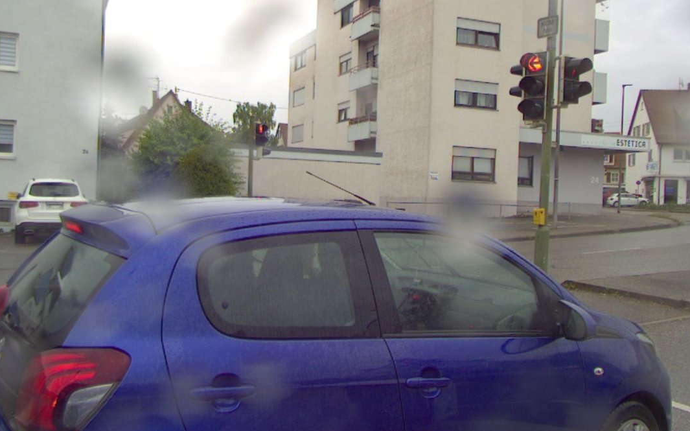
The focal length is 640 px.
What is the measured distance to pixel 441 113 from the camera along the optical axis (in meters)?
30.1

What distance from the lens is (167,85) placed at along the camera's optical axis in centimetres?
6182

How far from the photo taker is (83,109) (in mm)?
19677

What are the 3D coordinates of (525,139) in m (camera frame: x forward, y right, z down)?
(34.51, 9.30, -3.82)

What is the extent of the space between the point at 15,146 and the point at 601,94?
30.3 m

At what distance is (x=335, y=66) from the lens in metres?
38.7

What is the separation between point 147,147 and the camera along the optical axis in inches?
699

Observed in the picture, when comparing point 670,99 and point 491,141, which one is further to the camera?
point 670,99

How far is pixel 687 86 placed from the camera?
7646 cm

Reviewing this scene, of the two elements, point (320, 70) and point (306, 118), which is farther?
point (306, 118)

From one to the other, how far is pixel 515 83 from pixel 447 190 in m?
22.4

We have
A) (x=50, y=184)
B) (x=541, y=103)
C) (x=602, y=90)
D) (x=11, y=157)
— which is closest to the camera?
(x=541, y=103)

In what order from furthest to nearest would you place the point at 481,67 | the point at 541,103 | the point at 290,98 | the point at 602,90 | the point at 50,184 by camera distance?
the point at 290,98, the point at 602,90, the point at 481,67, the point at 50,184, the point at 541,103

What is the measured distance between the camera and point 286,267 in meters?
3.20

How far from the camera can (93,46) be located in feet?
64.8

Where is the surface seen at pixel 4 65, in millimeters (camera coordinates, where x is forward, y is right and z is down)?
(18576, -10531, -4460)

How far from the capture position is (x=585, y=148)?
36264mm

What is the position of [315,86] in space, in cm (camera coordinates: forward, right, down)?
(4131, -194, -806)

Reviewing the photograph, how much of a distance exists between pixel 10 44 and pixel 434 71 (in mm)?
18244

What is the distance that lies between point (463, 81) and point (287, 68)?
23.9 m

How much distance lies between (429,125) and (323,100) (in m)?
11.9

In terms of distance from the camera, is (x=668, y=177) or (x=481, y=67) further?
(x=668, y=177)

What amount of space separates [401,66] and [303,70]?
18.0 m
